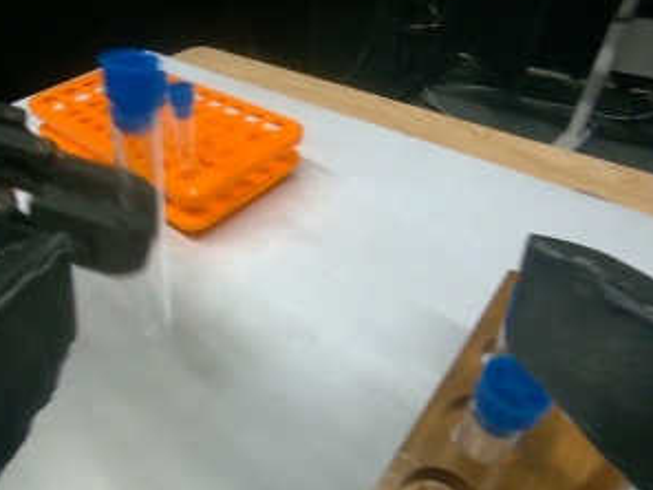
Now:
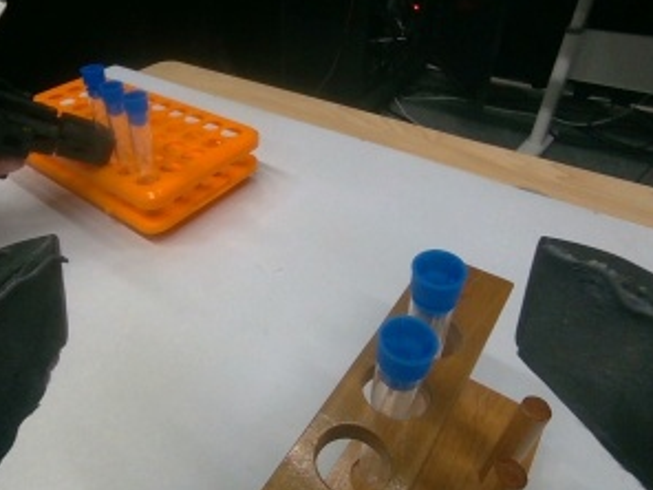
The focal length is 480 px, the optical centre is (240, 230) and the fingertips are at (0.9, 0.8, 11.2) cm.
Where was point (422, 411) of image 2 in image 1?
[516, 457]
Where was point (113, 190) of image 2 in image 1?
[152, 185]
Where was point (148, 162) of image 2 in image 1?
[190, 156]
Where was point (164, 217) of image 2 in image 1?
[205, 214]
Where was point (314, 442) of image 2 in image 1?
[396, 486]
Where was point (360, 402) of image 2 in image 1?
[445, 442]
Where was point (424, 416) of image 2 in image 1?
[519, 463]
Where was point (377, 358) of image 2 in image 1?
[474, 398]
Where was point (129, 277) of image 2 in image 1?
[168, 275]
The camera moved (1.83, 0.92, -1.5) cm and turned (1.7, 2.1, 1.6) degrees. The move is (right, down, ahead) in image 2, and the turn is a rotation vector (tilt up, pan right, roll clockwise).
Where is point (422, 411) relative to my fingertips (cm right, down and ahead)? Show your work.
In image 1: (516, 457)
Lens distortion: small
Corrected for the turn = (516, 457) rotated by (-1.7, -2.1, -1.6) degrees = (503, 462)
Disparity in x = 503 - 422 = 81 px
Pixels from centre = 503 - 240 = 263 px
Depth = (focal length * move right - pixels from centre * move ahead) / disparity = (480 * 1.83 - 263 * (-1.5)) / 81 = (878.4 - (-394.5)) / 81 = 1272.9 / 81 = 15.7 cm
Right of the camera = (x - centre x) * depth / focal length = (422 - 240) * 15.7 / 480 = 6.0 cm
Down from the camera = (y - centre y) * depth / focal length = (411 - 230) * 15.7 / 480 = 5.9 cm
Offset = (right, down, depth) - fingertips = (6.0, 5.9, 15.7) - (0.9, 0.8, 11.2) = (5.1, 5.1, 4.5) cm
Between the fingers? no
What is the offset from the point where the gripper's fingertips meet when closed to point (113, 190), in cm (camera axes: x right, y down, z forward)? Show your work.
In image 1: (152, 185)
Lens distortion: small
Corrected for the turn = (152, 185) rotated by (-1.7, -2.1, -1.6) degrees = (133, 202)
Disparity in x = 133 - 113 = 20 px
Pixels from centre = 133 - 240 = -107 px
Depth = (focal length * move right - pixels from centre * move ahead) / disparity = (480 * 1.83 - (-107) * (-1.5)) / 20 = (878.4 - 160.5) / 20 = 717.9 / 20 = 35.9 cm
Right of the camera = (x - centre x) * depth / focal length = (113 - 240) * 35.9 / 480 = -9.5 cm
Down from the camera = (y - centre y) * depth / focal length = (190 - 230) * 35.9 / 480 = -3.0 cm
Offset = (right, down, depth) - fingertips = (-9.5, -3.0, 35.9) - (0.9, 0.8, 11.2) = (-10.4, -3.8, 24.7) cm
Between the fingers? no
